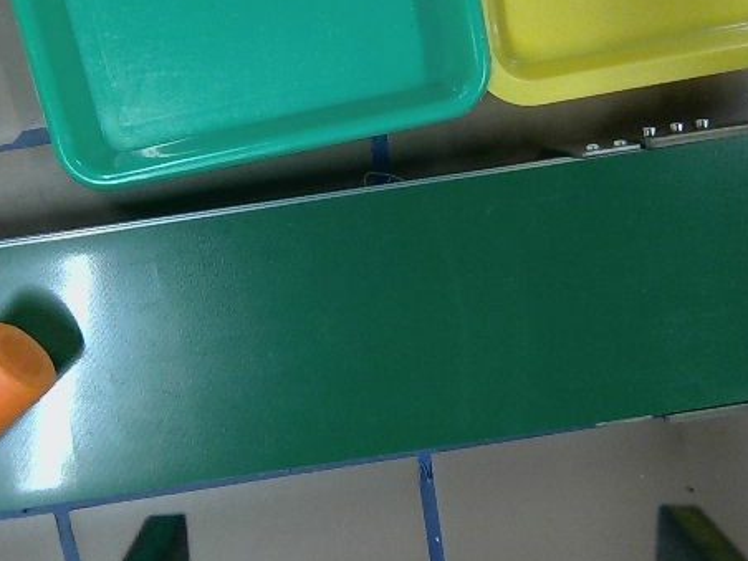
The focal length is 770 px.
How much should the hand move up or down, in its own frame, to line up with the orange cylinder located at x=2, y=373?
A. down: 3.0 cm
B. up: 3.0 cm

A.

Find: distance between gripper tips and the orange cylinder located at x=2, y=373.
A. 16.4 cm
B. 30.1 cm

B.

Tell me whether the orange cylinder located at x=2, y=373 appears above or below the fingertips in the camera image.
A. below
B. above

B.

